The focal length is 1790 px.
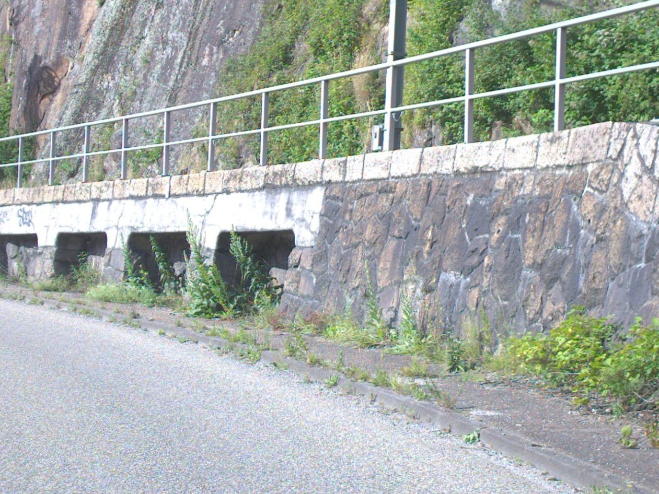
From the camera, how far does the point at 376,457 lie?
11.9 meters

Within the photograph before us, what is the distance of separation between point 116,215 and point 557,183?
14578 mm

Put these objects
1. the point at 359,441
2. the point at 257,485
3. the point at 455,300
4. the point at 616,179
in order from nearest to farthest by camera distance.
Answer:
the point at 257,485 → the point at 359,441 → the point at 616,179 → the point at 455,300

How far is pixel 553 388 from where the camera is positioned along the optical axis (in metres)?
14.9

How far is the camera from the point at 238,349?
20.2 metres

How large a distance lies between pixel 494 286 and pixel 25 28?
4749 cm

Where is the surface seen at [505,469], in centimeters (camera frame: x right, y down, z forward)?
(109, 138, 1120)

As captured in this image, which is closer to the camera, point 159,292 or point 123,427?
point 123,427

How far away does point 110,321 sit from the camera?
25799 millimetres

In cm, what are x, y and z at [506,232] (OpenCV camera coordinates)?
(173, -14, 1756)

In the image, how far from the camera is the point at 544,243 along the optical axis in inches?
655

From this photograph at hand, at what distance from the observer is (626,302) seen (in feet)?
46.8

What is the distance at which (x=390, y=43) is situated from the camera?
3888 cm

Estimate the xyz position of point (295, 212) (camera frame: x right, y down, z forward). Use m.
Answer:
(-0.44, -0.44, 23.06)

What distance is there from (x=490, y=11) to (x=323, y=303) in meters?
12.7

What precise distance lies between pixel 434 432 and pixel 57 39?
4764 cm

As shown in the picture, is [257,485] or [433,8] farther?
[433,8]

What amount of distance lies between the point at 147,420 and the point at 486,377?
11.2 ft

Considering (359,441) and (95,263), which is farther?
(95,263)

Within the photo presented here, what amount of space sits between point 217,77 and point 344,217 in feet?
87.8

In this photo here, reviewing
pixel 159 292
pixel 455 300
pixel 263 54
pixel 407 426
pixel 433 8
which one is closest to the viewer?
pixel 407 426

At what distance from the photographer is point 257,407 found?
14.9 metres

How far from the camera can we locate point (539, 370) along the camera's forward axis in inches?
580
